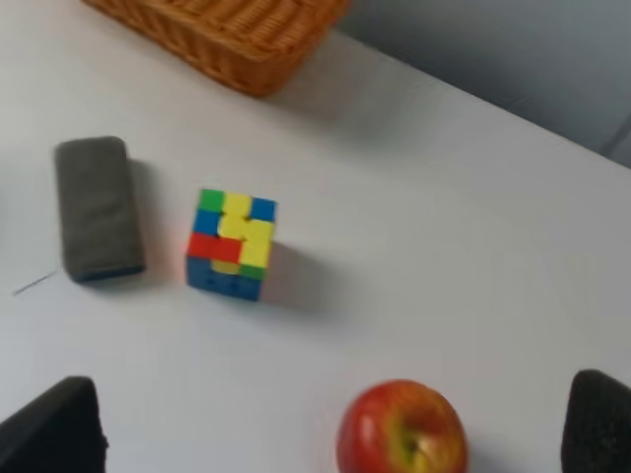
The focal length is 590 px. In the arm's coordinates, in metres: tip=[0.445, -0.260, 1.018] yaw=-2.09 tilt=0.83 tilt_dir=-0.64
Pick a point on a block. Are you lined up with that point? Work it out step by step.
Block: at (95, 207)
Where the gripper would land if it went straight down: below the picture
Gap right in the picture ≈ -0.126 m
Gap up in the picture ≈ 0.182 m
Picture right, in the arm's axes = (cos(yaw), sin(yaw)) = (cos(-2.09), sin(-2.09)) = (-0.496, -0.868)
Picture up, in the arm's axes = (-sin(yaw), cos(yaw)) = (0.868, -0.496)
Move = gap right × picture right + gap up × picture up = -0.126 × (-0.496, -0.868) + 0.182 × (0.868, -0.496) = (0.220, 0.019) m
New position = tip + move = (0.445, -0.260) + (0.220, 0.019) = (0.665, -0.241) m
Length of the move = √(0.220² + 0.019²) = 0.221 m
Lined up (within 0.02 m)? 0.221 ≥ 0.02, so no
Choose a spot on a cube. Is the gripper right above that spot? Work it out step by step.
Cube: at (232, 243)
Where the gripper would land if it went straight down: below the picture
Gap right in the picture ≈ -0.026 m
Gap up in the picture ≈ 0.142 m
Picture right, in the arm's axes = (cos(yaw), sin(yaw)) = (cos(-2.09), sin(-2.09)) = (-0.496, -0.868)
Picture up, in the arm's axes = (-sin(yaw), cos(yaw)) = (0.868, -0.496)
Move = gap right × picture right + gap up × picture up = -0.026 × (-0.496, -0.868) + 0.142 × (0.868, -0.496) = (0.136, -0.048) m
New position = tip + move = (0.445, -0.260) + (0.136, -0.048) = (0.581, -0.308) m
Length of the move = √(0.136² + (-0.048)²) = 0.144 m
Lined up (within 0.02 m)? 0.144 ≥ 0.02, so no
